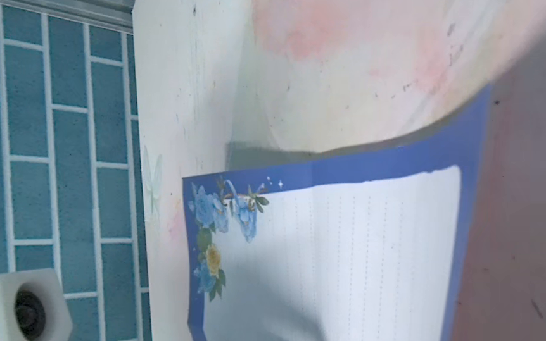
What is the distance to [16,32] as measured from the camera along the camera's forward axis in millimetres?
648

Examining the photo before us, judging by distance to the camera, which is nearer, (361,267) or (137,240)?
(361,267)

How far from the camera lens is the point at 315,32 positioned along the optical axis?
0.19 meters

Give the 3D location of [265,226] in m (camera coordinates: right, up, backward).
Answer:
(-0.003, -0.028, -0.231)

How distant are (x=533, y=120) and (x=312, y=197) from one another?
0.10 m

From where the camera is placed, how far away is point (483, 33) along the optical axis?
0.11 meters

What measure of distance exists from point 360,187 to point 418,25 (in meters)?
0.05

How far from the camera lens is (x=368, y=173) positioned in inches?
5.87

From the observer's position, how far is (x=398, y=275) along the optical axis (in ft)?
0.42

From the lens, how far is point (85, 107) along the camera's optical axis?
2.153 ft

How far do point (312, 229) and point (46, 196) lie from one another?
0.52 metres

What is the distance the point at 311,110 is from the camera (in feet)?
0.64

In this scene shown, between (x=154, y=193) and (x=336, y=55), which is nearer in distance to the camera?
(x=336, y=55)

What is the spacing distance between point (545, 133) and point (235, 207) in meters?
0.20

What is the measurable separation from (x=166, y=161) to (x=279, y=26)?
0.882 feet

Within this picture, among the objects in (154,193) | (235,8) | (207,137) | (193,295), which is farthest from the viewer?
(154,193)

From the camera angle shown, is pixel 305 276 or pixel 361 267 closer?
pixel 361 267

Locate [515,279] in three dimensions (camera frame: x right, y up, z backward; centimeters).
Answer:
(5.8, -2.4, -9.2)

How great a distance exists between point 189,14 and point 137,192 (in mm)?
322

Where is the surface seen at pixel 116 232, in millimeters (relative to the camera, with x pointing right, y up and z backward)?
(-193, -82, -635)

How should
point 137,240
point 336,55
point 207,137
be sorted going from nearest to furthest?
1. point 336,55
2. point 207,137
3. point 137,240

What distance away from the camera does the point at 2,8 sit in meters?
0.65

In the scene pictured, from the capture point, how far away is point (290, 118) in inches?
8.41
